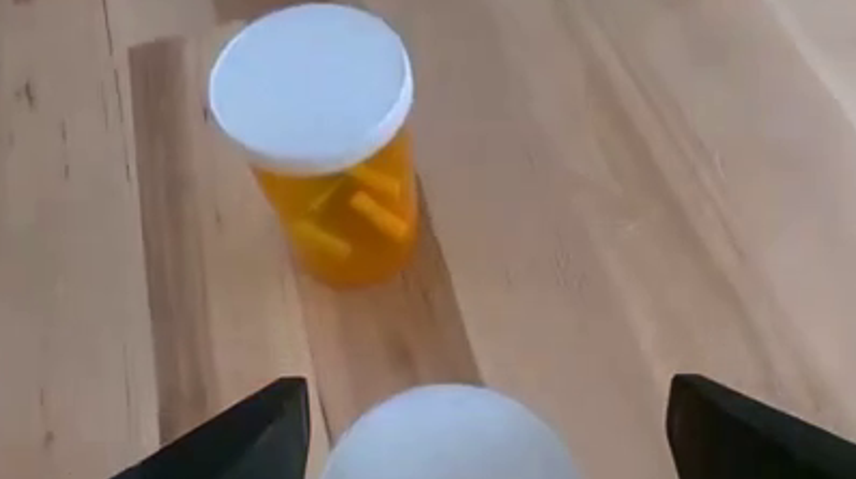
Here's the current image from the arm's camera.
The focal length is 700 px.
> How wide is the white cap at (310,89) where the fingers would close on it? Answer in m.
Approx. 0.045 m.
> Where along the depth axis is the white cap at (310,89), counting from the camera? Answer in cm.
Approx. 15.5 cm.
